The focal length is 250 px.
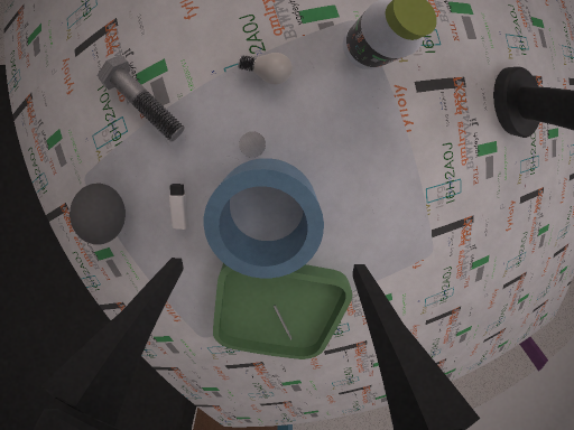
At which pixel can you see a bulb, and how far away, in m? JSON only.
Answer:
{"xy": [268, 66], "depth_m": 0.176}

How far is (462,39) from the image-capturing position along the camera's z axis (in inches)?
7.03

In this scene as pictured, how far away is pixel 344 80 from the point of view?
0.20m

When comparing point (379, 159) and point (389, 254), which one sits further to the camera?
point (389, 254)

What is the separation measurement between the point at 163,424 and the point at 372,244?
76.7cm

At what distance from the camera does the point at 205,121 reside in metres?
0.22

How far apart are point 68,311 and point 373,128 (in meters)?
0.66

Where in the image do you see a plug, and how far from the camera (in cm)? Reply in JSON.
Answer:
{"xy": [178, 206], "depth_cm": 23.9}

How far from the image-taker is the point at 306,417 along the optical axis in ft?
1.55

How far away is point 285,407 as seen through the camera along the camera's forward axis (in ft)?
1.45

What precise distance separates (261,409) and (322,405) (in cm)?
13.7

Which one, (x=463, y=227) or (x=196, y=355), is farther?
(x=196, y=355)

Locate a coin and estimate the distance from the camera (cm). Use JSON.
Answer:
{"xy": [252, 143], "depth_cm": 22.7}

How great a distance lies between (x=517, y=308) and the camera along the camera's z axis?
35.2 centimetres

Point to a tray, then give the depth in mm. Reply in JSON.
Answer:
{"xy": [294, 304], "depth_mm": 303}

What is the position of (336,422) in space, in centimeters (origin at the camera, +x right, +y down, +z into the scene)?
(51.0, 212.7, 191.0)

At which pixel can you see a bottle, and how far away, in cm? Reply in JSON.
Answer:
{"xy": [388, 31], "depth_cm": 11.9}

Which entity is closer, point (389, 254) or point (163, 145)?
point (163, 145)

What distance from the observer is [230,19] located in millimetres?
180

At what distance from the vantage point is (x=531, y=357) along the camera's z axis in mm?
1008

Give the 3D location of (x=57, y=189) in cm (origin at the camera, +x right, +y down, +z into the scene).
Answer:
(-31.3, -3.4, 24.0)

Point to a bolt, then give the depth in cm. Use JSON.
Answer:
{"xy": [139, 96], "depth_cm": 18.3}

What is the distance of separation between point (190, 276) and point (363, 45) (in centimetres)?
30.2
